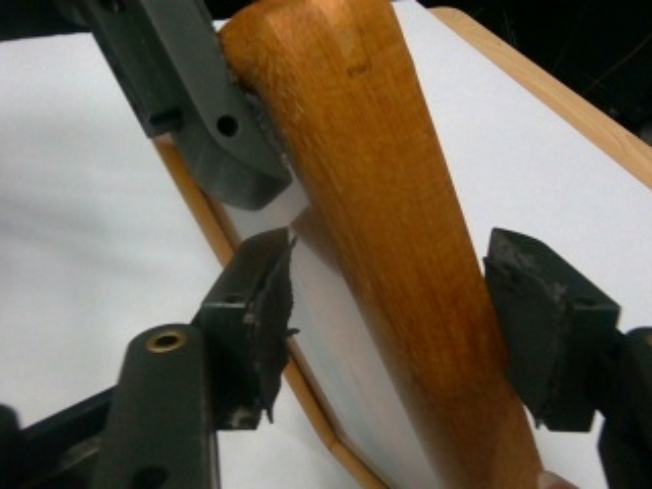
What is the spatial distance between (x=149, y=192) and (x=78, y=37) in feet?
0.843

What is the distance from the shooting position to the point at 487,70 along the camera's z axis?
461mm

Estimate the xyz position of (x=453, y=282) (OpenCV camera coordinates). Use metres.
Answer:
(0.023, 0.007, 0.078)

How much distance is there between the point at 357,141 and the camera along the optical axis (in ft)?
0.225

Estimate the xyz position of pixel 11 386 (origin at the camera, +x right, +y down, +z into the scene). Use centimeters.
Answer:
(-15.7, 7.1, 22.6)

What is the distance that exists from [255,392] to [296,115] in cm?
4.5

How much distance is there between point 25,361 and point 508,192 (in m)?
0.330

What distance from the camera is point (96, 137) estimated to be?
0.357 metres

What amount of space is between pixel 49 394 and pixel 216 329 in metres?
0.204

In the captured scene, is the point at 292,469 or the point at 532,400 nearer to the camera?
the point at 532,400

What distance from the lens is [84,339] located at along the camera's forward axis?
0.244m

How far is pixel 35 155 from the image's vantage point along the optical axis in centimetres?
33.9

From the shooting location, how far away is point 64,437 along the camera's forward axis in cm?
6.4

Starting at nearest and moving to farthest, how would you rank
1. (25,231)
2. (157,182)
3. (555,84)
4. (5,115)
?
(25,231) → (157,182) → (5,115) → (555,84)

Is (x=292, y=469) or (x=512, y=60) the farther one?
(x=512, y=60)

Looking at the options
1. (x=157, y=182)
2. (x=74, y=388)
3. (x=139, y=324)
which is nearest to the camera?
(x=74, y=388)

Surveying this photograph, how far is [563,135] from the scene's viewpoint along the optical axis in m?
0.391

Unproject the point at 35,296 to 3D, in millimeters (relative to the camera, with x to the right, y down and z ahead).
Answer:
(-166, 30, 260)

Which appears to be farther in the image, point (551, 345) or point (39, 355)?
point (39, 355)

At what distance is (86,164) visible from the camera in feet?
1.101

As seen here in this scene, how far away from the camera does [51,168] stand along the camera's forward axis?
33.1 cm

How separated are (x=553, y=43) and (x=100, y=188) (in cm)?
150.6
